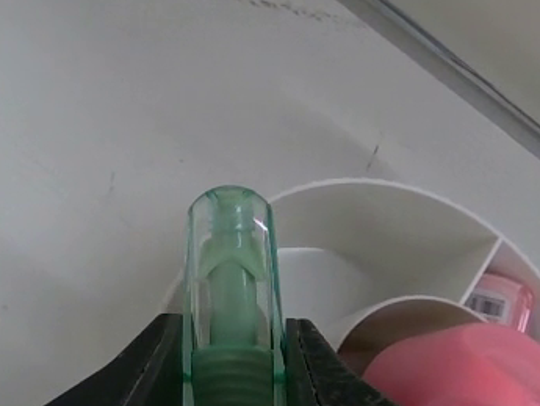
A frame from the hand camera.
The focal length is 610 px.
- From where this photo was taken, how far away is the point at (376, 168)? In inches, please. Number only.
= 12.6
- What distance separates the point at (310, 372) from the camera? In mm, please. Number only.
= 102
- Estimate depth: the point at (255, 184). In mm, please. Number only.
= 298
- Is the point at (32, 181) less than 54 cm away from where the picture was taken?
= Yes
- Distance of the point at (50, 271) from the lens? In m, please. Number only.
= 0.258
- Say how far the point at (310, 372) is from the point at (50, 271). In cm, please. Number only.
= 18.5
